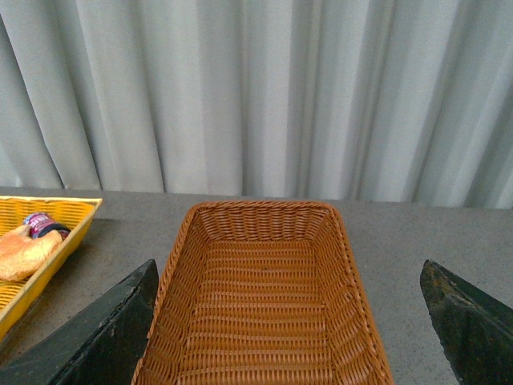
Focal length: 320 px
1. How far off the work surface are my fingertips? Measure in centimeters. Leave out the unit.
27.9
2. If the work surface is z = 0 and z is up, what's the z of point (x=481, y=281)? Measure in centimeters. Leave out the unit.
0.0
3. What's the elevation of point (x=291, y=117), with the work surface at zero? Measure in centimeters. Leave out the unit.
17.6
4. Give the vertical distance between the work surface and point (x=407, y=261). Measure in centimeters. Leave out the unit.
0.0
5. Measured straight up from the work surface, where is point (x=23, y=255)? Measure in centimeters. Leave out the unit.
5.2
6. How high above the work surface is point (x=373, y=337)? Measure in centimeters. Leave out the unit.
6.7
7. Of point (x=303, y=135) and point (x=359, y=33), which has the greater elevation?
point (x=359, y=33)
